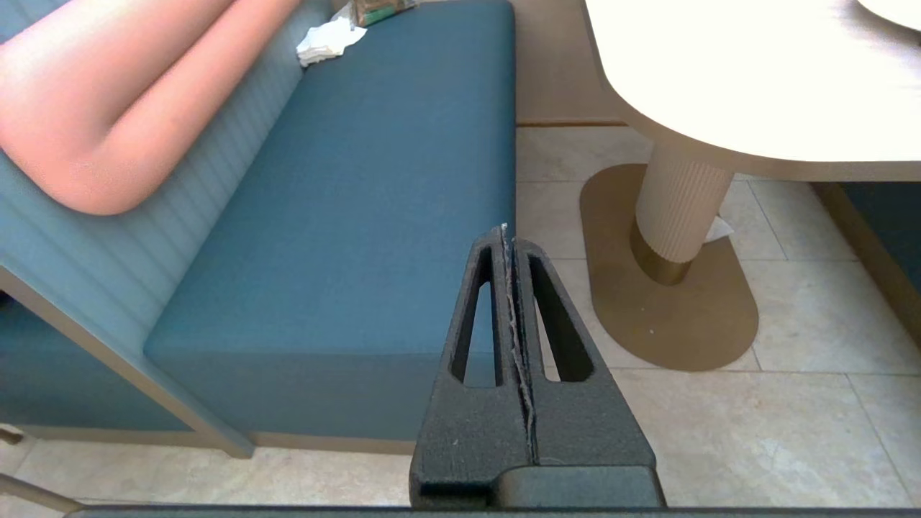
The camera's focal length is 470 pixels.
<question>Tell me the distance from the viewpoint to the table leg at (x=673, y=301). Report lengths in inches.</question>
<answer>about 46.1 inches</answer>
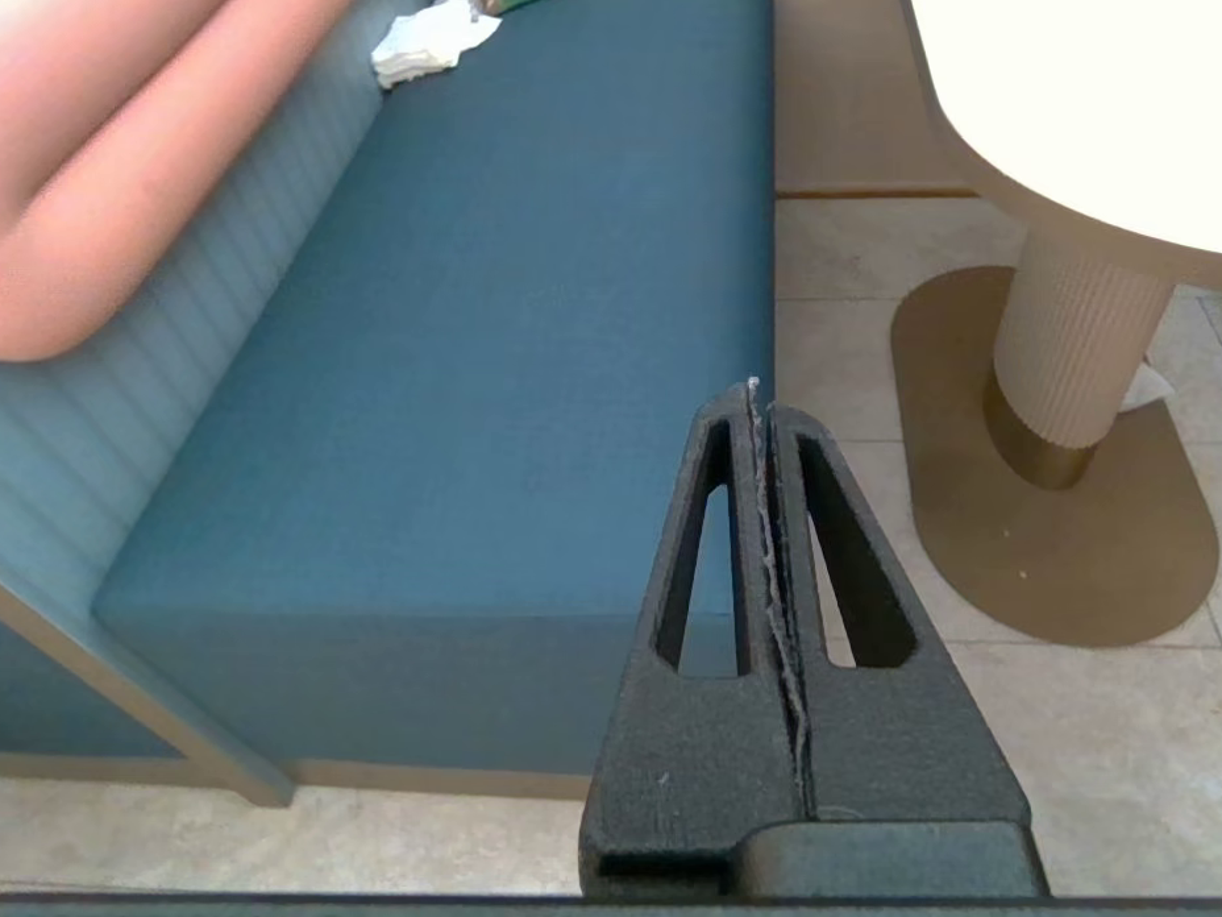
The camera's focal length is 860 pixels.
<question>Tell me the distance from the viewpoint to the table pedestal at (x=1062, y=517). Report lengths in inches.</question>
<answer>about 46.0 inches</answer>
